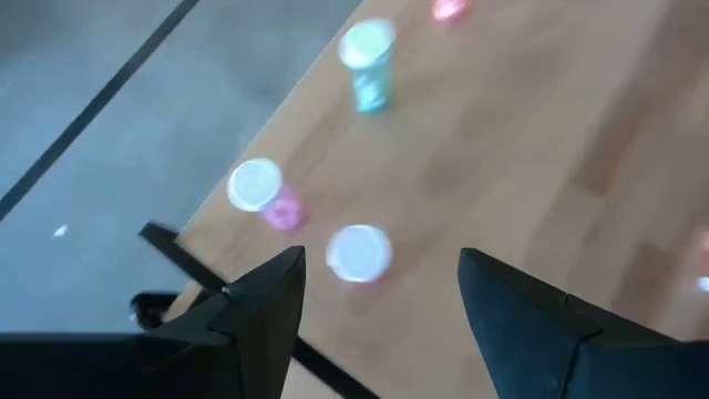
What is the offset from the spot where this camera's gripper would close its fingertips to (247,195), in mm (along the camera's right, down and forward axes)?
(-64, -22, 69)

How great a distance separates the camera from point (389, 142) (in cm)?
24.6

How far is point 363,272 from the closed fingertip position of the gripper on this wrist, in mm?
54

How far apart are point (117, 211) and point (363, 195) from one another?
4.759 ft

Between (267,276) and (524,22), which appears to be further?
(524,22)

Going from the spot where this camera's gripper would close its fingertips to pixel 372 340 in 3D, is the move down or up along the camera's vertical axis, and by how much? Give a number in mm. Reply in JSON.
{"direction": "down", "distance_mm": 62}

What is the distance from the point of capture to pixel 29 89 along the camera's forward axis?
1579mm

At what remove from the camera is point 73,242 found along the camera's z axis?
4.404ft

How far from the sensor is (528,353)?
72mm

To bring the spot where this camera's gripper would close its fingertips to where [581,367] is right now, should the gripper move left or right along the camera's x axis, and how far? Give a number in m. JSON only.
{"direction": "right", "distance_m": 0.027}

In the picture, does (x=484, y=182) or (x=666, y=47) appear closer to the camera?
(x=484, y=182)

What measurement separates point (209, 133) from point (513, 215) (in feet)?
4.576

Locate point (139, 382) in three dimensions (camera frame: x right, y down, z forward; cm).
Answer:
(-2.2, 1.8, 3.5)

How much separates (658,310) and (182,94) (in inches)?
63.96

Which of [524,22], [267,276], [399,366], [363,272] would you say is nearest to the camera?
[267,276]

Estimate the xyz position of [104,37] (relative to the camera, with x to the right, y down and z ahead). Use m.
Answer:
(-1.159, -0.760, 1.632)

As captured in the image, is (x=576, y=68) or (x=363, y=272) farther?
(x=576, y=68)

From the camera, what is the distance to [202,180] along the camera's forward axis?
53.34 inches

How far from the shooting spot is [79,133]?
4.856 ft

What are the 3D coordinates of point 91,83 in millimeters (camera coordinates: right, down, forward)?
(-1163, -520, 1555)

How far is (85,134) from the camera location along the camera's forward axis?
1.476 meters

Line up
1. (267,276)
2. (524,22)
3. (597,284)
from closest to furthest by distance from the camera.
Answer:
(267,276)
(524,22)
(597,284)

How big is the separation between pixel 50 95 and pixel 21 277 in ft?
2.589

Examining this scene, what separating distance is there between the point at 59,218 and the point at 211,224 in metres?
1.551

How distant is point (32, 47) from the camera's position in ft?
5.417

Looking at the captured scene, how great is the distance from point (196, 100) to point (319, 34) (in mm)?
575

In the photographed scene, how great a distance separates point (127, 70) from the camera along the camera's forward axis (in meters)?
1.552
